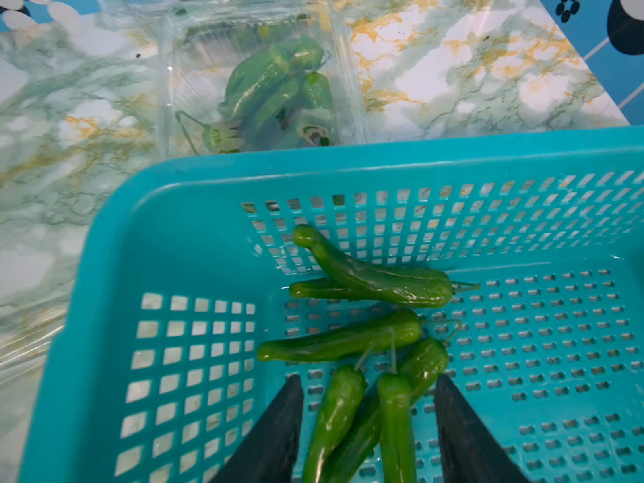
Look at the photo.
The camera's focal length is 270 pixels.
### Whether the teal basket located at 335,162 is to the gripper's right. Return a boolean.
False

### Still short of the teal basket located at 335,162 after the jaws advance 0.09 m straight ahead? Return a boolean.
False

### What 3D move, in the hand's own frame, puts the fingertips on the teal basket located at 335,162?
0.011 m left, then 0.063 m up, then 0.052 m forward

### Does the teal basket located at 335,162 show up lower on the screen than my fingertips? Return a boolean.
False

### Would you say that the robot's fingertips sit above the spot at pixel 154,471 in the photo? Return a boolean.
True

